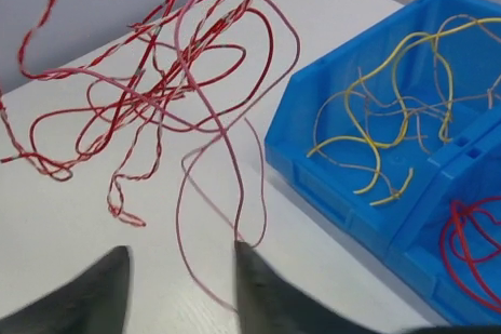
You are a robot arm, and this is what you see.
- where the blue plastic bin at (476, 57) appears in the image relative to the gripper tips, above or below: Above
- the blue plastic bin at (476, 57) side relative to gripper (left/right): Right
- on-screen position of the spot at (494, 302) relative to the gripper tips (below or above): Below
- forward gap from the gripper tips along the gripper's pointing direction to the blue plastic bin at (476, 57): 0.29 m
